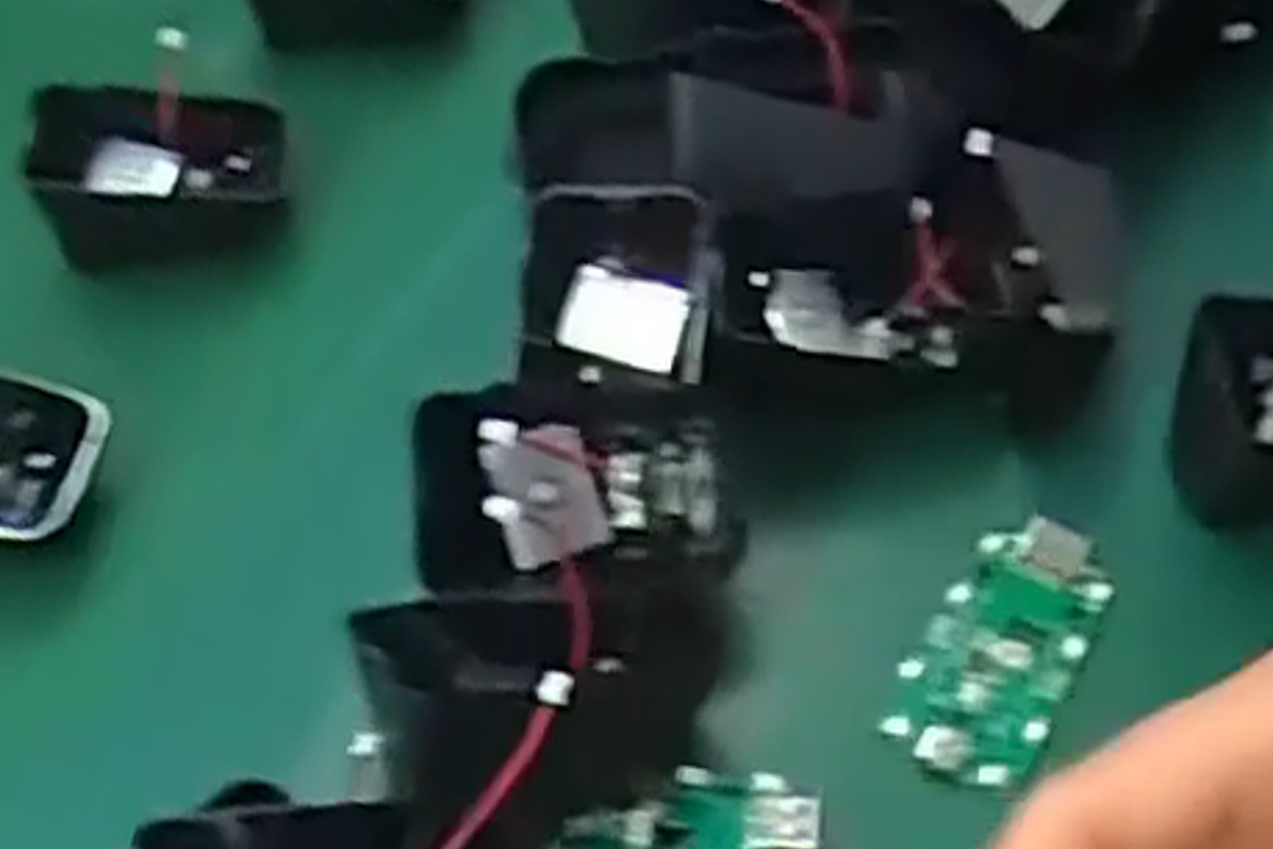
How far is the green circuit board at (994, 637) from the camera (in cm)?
38.1
